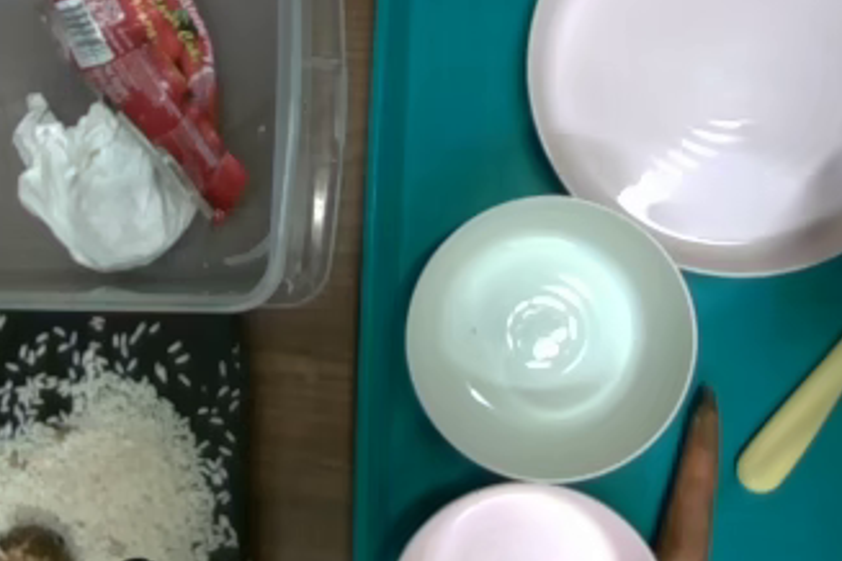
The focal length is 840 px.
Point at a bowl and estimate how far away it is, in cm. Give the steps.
Location: (552, 322)
Edge pixels: (408, 339), (696, 339)
Apparent size = 696 − 408 = 288 px
Actual size ≈ 11.9 cm
Depth = focal length × actual size / apparent size = 840 × 11.9 / 288 = 34.7 cm
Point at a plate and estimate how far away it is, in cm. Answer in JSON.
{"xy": [745, 55], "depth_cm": 38.0}
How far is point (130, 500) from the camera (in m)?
0.411
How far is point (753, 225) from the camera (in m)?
0.376
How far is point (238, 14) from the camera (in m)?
0.399
